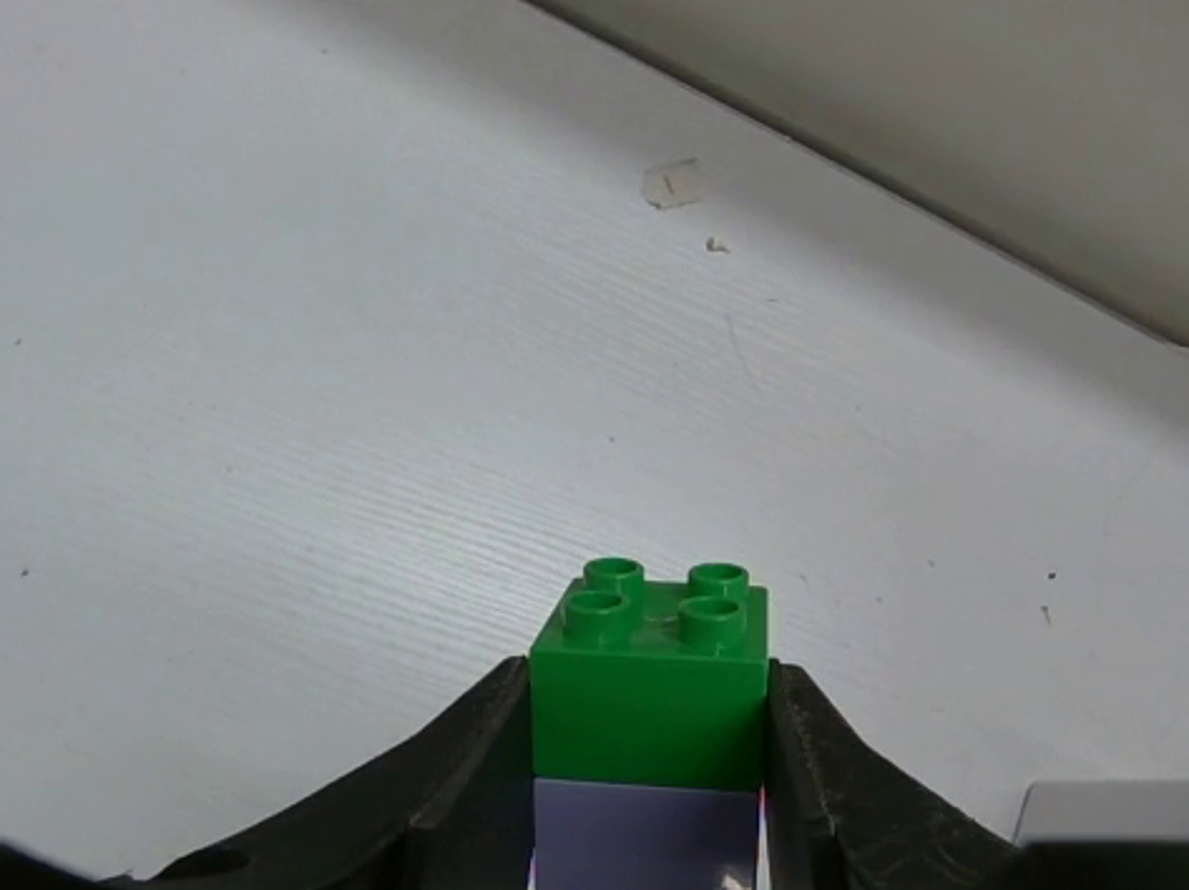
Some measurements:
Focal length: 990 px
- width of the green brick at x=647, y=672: 3 cm
